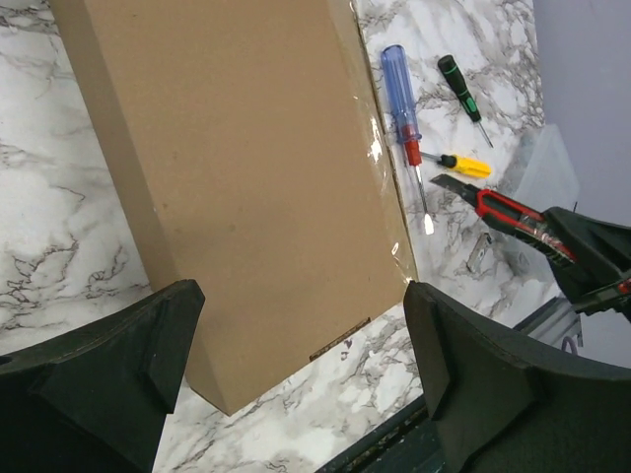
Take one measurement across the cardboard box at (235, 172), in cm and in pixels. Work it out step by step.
Actual span ≈ 18.7 cm
Endpoints: (125, 212), (378, 122)
Apparent span = √((378 − 125)² + (212 − 122)²) = 269 px
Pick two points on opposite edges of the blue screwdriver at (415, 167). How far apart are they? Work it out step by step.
Actual span ≈ 20.0 cm
Endpoints: (390, 47), (429, 234)
Apparent span = √((429 − 390)² + (234 − 47)²) = 191 px
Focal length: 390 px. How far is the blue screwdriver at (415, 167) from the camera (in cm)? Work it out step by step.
Distance from the camera = focal length × actual span ÷ apparent span = 390 × 20.0 ÷ 191 = 40.8 cm
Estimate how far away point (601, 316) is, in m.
0.680
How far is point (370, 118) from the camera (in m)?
0.289
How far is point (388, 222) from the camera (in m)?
0.299
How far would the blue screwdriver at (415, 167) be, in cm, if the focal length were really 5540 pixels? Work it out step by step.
Distance from the camera = focal length × actual span ÷ apparent span = 5540 × 20.0 ÷ 191 = 580.1 cm
